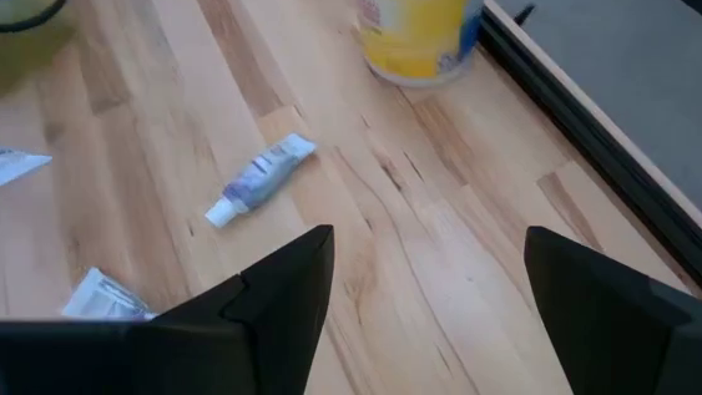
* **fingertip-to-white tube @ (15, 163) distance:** 42.4cm
